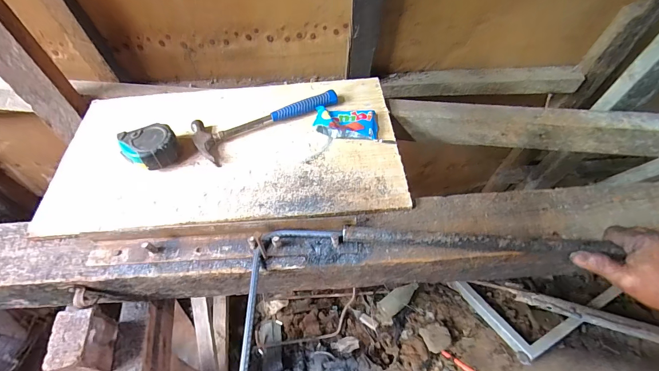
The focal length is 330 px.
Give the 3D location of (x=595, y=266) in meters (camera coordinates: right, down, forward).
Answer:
(0.338, 0.103, 0.417)

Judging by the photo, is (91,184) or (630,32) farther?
(630,32)

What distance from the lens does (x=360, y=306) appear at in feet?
4.166

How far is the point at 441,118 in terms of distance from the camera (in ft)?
2.093

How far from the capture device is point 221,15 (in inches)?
28.42

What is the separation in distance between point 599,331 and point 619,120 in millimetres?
837

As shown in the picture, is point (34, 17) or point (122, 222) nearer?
point (122, 222)

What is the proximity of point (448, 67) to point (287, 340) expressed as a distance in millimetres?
1061

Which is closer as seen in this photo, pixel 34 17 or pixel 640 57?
pixel 34 17

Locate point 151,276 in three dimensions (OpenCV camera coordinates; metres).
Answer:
(-0.248, 0.127, 0.454)

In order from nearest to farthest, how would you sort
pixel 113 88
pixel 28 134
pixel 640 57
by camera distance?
pixel 113 88
pixel 640 57
pixel 28 134

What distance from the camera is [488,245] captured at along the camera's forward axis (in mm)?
438

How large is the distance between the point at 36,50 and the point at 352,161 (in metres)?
0.590

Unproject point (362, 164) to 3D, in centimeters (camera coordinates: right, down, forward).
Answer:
(5.5, -3.4, 54.5)

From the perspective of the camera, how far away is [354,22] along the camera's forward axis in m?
0.708

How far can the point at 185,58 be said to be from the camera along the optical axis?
0.795 meters

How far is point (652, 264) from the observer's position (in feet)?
1.243

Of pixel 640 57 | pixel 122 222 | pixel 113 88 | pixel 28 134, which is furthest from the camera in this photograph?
pixel 28 134

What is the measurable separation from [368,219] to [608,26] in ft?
2.916

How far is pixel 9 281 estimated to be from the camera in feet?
1.490

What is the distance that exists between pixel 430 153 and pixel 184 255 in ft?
3.446

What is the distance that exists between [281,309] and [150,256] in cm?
89.3

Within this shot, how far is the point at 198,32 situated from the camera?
2.456 feet
